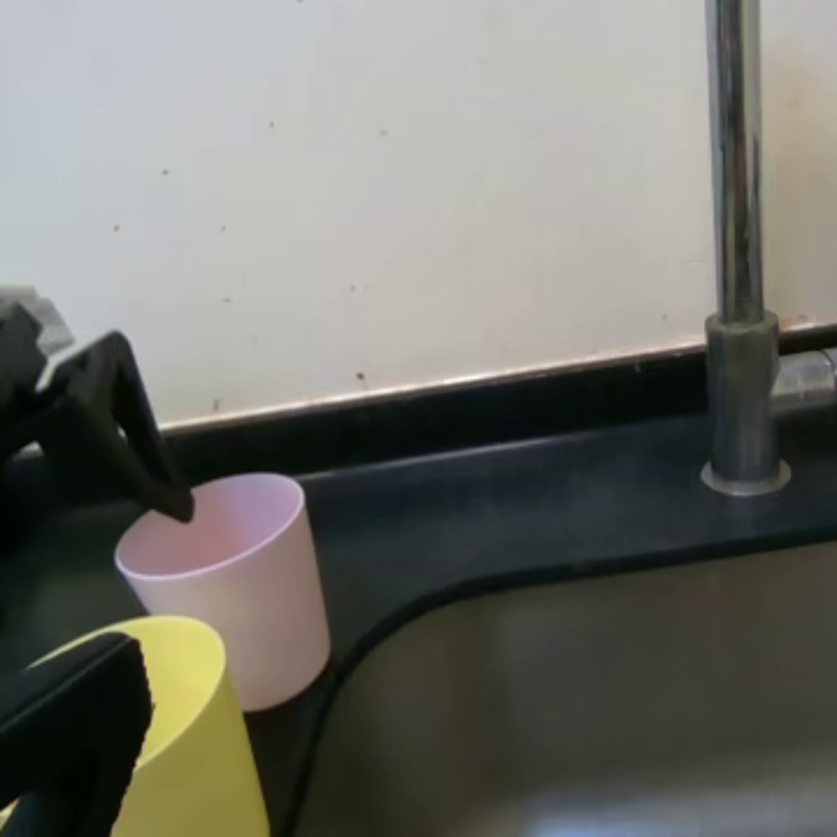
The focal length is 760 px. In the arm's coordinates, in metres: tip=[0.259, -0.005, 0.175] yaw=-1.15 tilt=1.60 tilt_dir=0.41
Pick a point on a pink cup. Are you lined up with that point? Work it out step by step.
Pink cup: pixel (222, 568)
Where the gripper would land if lowered straight down: below the image
Gap right in the image ≈ -0.134 m
Gap up in the image ≈ 0.163 m
Image right, in the arm's axes = (cos(yaw), sin(yaw)) = (cos(-1.15), sin(-1.15)) = (0.408, -0.913)
Image up, in the arm's axes = (-sin(yaw), cos(yaw)) = (0.913, 0.408)
Move = gap right × image right + gap up × image up = -0.134 × (0.408, -0.913) + 0.163 × (0.913, 0.408) = (0.094, 0.189) m
Goal = tip + move = (0.259, -0.005) + (0.094, 0.189) = (0.353, 0.184) m
Distance to move = √(0.094² + 0.189²) = 0.211 m
Lined up (within 0.02 m)? 0.211 ≥ 0.02, so no
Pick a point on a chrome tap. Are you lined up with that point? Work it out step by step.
Chrome tap: pixel (763, 387)
Where the gripper would land if lowered straight down: below the image
Gap right in the image ≈ 0.104 m
Gap up in the image ≈ 0.290 m
Image right, in the arm's axes = (cos(yaw), sin(yaw)) = (cos(-1.15), sin(-1.15)) = (0.408, -0.913)
Image up, in the arm's axes = (-sin(yaw), cos(yaw)) = (0.913, 0.408)
Move = gap right × image right + gap up × image up = 0.104 × (0.408, -0.913) + 0.290 × (0.913, 0.408) = (0.307, 0.023) m
Goal = tip + move = (0.259, -0.005) + (0.307, 0.023) = (0.566, 0.018) m
Distance to move = √(0.307² + 0.023²) = 0.308 m
Lined up (within 0.02 m)? 0.308 ≥ 0.02, so no
